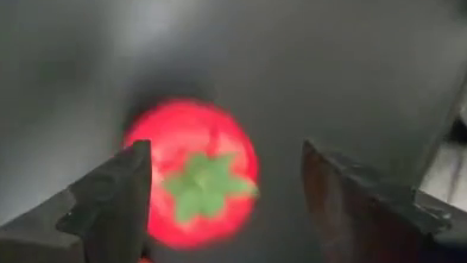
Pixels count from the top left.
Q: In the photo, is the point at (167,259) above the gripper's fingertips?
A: No.
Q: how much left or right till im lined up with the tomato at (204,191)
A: About 5 mm left.
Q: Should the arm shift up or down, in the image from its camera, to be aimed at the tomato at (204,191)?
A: Needs to go down.
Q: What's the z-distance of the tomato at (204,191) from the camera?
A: 169 mm from the camera.
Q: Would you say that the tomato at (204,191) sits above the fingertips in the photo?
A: No.
